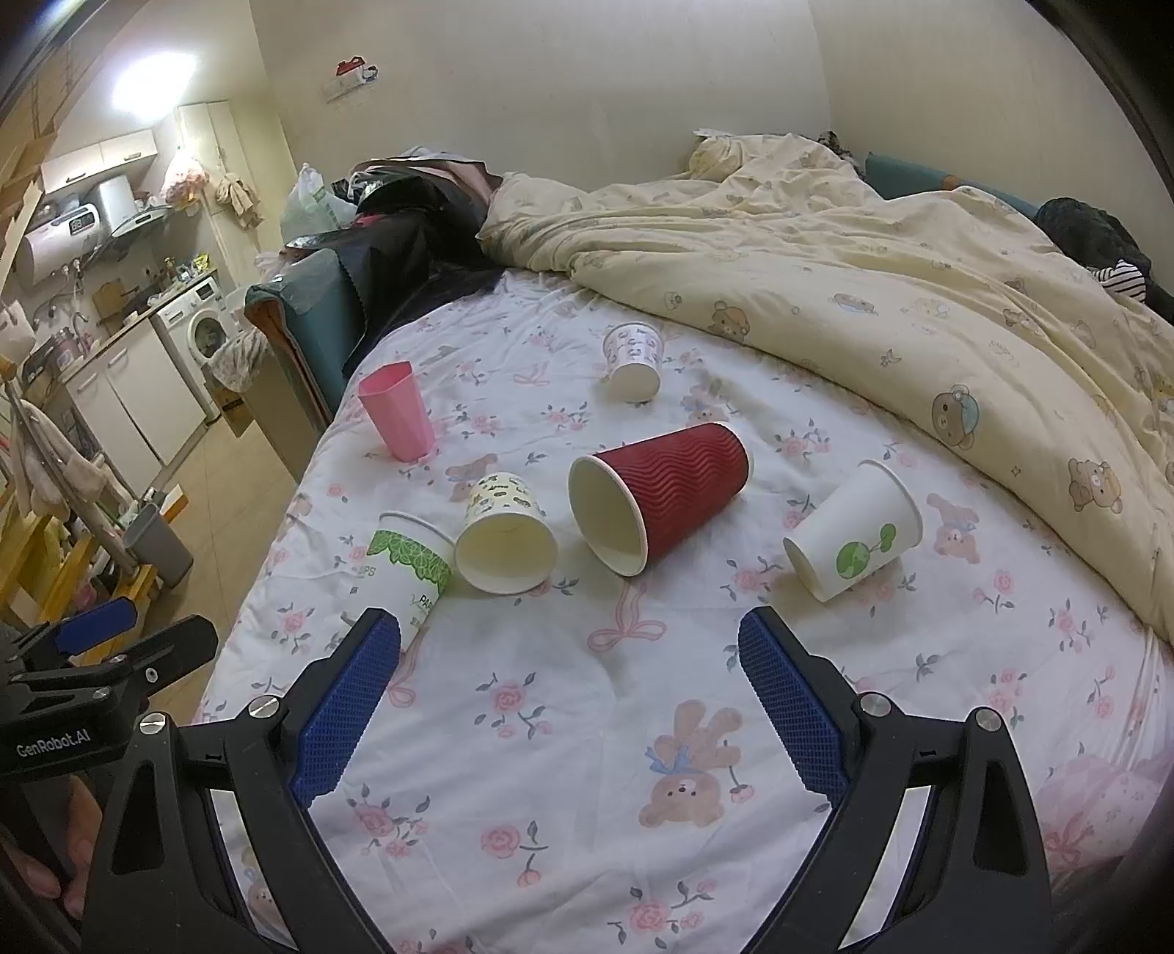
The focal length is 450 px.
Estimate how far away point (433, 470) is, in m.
0.443
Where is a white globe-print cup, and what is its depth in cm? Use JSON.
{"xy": [855, 530], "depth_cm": 23.6}
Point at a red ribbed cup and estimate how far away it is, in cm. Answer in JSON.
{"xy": [661, 495], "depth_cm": 28.1}
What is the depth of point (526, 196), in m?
1.036
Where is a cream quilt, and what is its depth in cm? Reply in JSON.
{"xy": [881, 293], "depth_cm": 41.1}
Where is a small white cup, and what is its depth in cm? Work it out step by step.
Position in the image: (633, 362)
Edge pixels: (605, 362), (659, 362)
Span in pixels = 659 - 605 = 54 px
True span ≈ 5.7 cm
Distance = focal length * true span / span in pixels = 450 * 5.7 / 54 = 47.5 cm
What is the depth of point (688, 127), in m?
1.159
